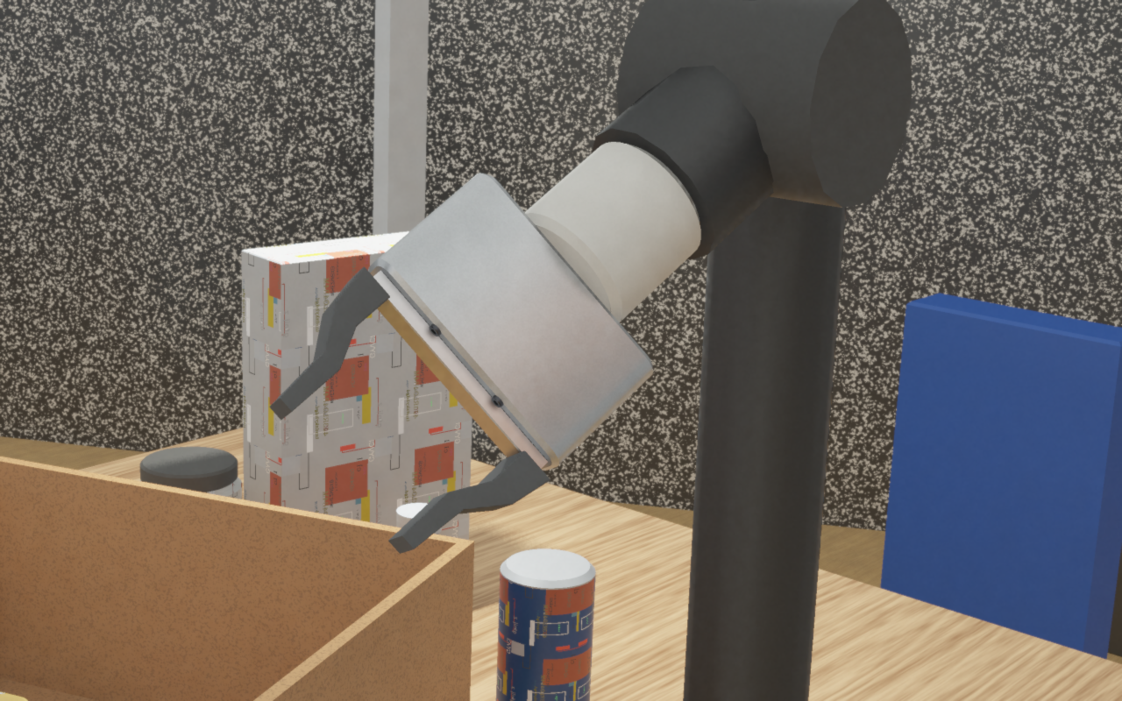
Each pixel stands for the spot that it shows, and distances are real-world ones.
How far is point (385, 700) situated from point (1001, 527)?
47.38 inches

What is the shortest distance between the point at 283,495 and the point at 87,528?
0.144 meters

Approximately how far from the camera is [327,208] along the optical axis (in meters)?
4.156

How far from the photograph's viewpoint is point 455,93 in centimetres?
402.2

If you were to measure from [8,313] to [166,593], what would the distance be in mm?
3444

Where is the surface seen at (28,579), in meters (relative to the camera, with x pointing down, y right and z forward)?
(0.162, -0.377, 1.213)

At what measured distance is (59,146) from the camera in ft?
13.992

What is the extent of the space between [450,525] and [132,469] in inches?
19.12

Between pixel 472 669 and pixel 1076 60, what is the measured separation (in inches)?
111.59

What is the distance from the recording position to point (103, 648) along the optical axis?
1202mm

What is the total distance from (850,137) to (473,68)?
11.155ft

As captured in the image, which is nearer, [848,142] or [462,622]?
[848,142]

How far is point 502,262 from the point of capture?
24.54 inches

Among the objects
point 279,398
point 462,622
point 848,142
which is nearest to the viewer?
point 279,398

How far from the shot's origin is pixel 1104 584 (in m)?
1.988

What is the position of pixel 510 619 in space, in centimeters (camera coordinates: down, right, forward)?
(18.3, -3.4, 116.5)

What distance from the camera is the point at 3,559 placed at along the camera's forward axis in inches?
47.93

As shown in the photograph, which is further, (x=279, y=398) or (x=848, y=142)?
(x=848, y=142)

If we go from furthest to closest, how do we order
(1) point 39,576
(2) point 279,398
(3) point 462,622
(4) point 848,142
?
(1) point 39,576
(3) point 462,622
(4) point 848,142
(2) point 279,398

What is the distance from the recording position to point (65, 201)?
429.7 centimetres

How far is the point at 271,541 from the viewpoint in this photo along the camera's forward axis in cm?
113.0

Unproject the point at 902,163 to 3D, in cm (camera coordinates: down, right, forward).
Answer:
(-42.1, 76.7, 384.7)
